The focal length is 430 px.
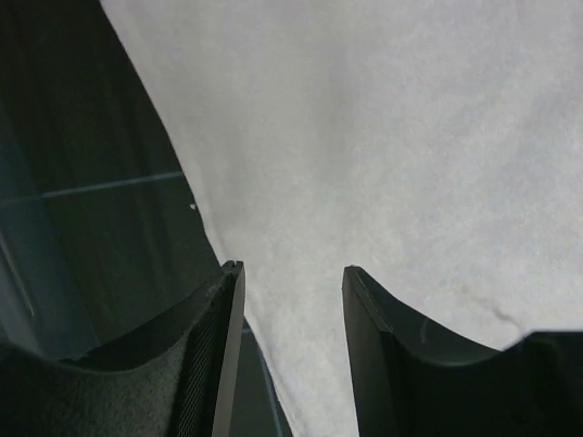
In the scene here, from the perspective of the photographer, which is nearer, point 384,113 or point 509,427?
point 509,427

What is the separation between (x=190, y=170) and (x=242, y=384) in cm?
15.3

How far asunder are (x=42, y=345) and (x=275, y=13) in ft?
0.826

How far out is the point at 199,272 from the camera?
0.861ft

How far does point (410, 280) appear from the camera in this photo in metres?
0.263

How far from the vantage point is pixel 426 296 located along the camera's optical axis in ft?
0.875

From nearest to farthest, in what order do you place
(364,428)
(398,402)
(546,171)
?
(398,402)
(364,428)
(546,171)

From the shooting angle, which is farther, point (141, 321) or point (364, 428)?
point (141, 321)

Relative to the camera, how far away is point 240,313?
0.462 ft

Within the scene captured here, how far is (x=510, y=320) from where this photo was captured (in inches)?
10.73

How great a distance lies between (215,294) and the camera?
11.1 centimetres

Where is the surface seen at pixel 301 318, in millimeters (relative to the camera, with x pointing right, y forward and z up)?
(6, 274, -64)

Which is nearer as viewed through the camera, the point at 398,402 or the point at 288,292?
the point at 398,402

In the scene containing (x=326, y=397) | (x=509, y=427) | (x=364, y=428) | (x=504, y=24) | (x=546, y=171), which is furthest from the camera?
(x=326, y=397)

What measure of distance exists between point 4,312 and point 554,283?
0.349 m

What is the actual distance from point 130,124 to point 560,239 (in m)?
0.258

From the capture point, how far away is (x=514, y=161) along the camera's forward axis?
0.235 meters

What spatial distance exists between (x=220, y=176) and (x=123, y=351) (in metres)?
0.174

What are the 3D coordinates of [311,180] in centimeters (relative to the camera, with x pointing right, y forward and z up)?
(1.1, 24.1, 2.1)

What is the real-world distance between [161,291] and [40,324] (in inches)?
3.31

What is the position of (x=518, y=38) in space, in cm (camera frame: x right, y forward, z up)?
(11.5, 21.2, 9.1)

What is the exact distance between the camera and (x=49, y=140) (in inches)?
9.23

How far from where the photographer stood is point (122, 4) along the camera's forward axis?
0.210m
